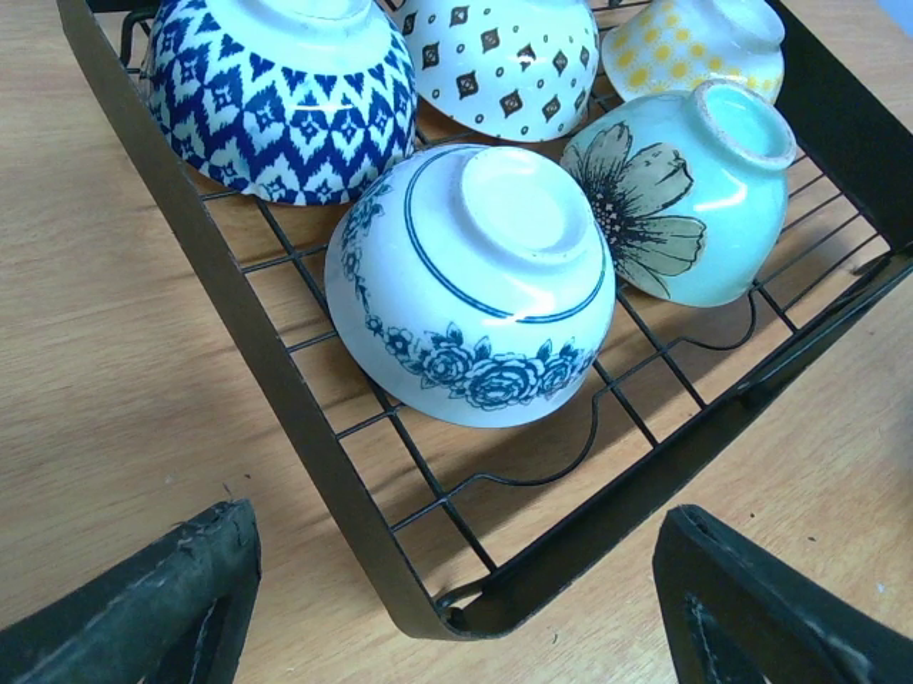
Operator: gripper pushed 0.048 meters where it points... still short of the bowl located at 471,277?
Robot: Yes
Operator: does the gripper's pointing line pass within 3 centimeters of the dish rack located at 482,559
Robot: No
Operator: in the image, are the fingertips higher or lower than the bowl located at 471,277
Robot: Lower
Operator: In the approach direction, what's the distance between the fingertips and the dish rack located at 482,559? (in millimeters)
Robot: 66 millimeters
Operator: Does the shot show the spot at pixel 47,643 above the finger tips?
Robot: No
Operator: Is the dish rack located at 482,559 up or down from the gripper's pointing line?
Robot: Down
